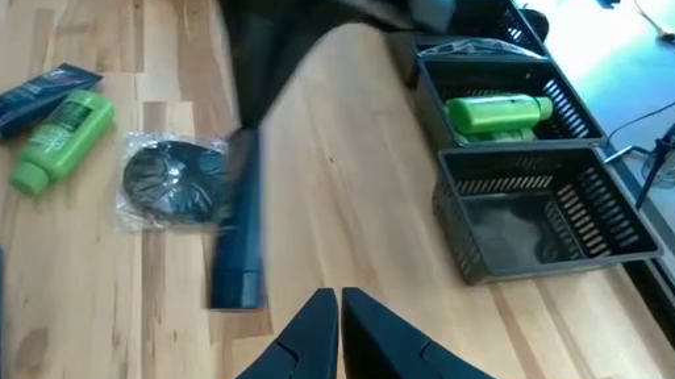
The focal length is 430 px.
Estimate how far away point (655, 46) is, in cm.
229.2
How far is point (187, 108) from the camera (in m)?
0.394
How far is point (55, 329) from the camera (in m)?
0.275
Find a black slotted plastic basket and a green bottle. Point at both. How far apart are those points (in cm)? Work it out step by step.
Black slotted plastic basket: pixel (536, 213), depth ≈ 39.4 cm
Green bottle: pixel (65, 137), depth ≈ 32.6 cm
Offset across the image ≈ 40.2 cm
Depth offset = 39.4 − 32.6 = 6.8 cm
Total distance = √(offset across the image² + depth offset²) = √(40.2² + 6.8²) = 40.8 cm
